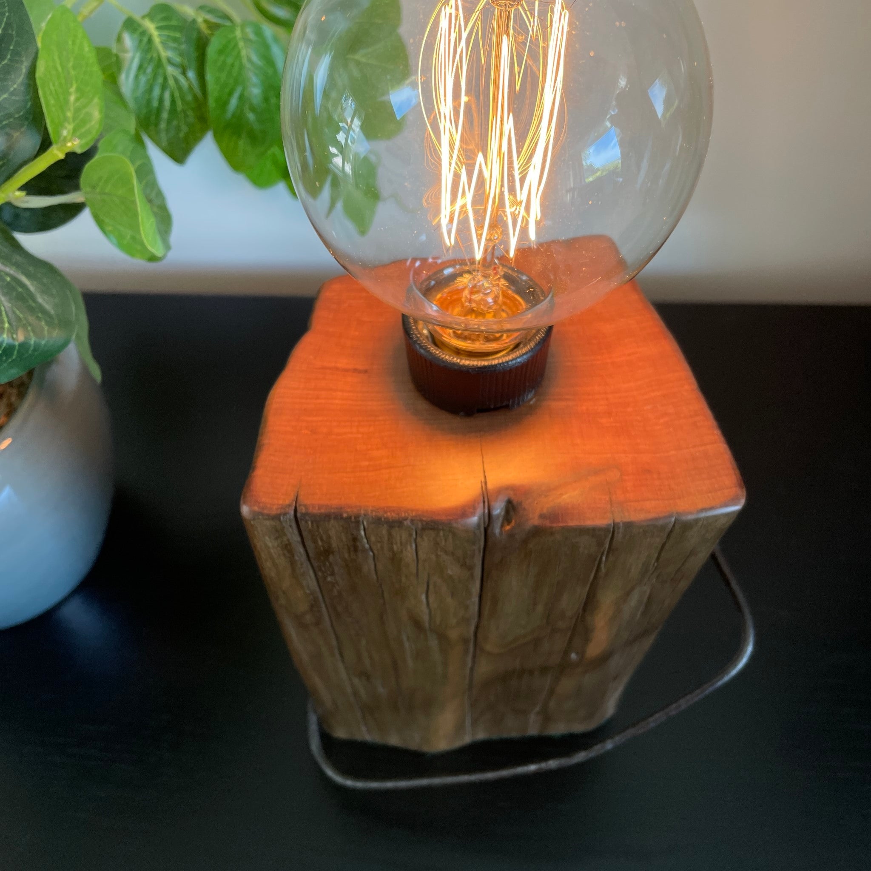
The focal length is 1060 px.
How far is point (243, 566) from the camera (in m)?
0.39
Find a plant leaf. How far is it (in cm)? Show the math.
Location: (244, 92)
Edges: (244, 23), (246, 171)
Size in pixels = √((246 - 244)² + (171 - 23)²) = 148 px
Actual size ≈ 4.4 cm
Distance = focal length × actual size / size in pixels = 1060 × 4.4 / 148 = 31.5 cm
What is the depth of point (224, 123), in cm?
32.2
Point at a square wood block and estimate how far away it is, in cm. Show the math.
Location: (482, 525)
Edges: (266, 584), (730, 456)
Size in pixels = √((730 - 266)² + (584 - 456)²) = 481 px
Actual size ≈ 13.2 cm
Distance = focal length × actual size / size in pixels = 1060 × 13.2 / 481 = 29.1 cm
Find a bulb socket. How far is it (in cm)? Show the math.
Location: (476, 372)
Edges: (409, 368), (543, 375)
Size in pixels = √((543 - 409)² + (375 - 368)²) = 134 px
Actual size ≈ 3.6 cm
Distance = focal length × actual size / size in pixels = 1060 × 3.6 / 134 = 28.5 cm
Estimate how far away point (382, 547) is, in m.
0.28
